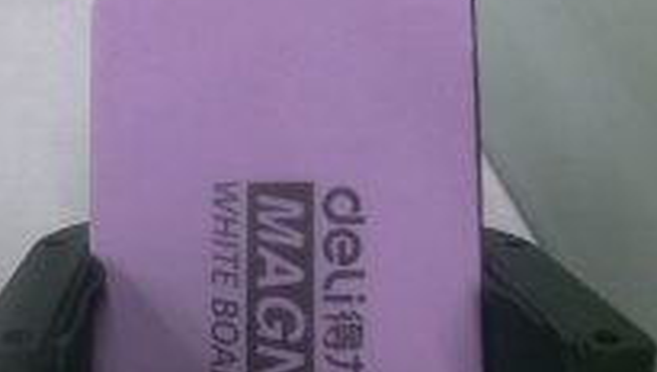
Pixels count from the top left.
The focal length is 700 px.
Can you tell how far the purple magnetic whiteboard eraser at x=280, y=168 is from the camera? ~88 mm.
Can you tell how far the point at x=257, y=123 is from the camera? ~89 mm.
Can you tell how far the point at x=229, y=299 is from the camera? ~86 mm.
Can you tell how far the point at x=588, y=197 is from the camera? ~153 mm.
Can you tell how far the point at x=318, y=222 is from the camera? ~87 mm.
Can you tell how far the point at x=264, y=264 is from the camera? ~86 mm.
